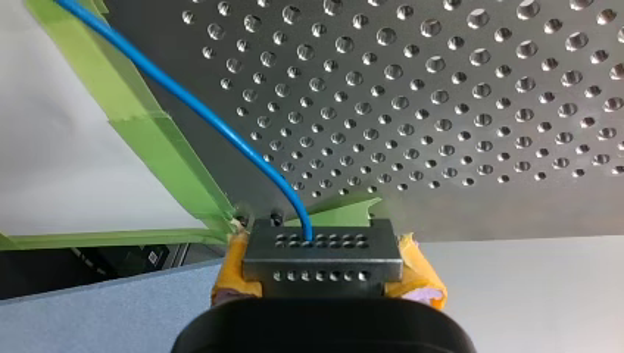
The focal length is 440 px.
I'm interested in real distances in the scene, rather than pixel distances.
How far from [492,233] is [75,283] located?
2.466 feet

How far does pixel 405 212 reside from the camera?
313mm

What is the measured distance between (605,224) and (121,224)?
0.375 m

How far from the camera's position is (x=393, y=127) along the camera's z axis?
0.251 meters

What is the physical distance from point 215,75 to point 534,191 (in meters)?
0.203

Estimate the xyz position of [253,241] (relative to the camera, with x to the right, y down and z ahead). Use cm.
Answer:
(-1.6, 1.4, 11.7)

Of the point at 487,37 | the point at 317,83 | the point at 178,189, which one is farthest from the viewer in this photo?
the point at 178,189

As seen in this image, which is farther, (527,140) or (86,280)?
(86,280)

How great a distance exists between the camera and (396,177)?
11.19 inches

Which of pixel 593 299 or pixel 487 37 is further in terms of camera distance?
pixel 593 299

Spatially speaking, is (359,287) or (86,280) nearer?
(359,287)

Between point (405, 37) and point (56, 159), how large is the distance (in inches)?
10.46

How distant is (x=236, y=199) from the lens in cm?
33.0

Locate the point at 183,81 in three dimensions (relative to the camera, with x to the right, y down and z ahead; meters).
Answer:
(-0.073, -0.060, 0.248)

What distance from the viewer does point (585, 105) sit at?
221 millimetres

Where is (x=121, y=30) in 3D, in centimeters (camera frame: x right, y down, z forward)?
(-9.8, -8.1, 22.8)

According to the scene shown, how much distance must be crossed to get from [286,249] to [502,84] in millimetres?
160

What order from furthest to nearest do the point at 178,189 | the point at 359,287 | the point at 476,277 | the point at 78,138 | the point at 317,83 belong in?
the point at 476,277 → the point at 178,189 → the point at 78,138 → the point at 317,83 → the point at 359,287

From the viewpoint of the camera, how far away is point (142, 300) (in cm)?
41.1

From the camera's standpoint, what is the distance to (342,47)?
0.218m

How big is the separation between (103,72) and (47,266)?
0.622m

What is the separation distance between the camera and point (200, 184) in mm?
322

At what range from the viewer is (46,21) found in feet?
0.755
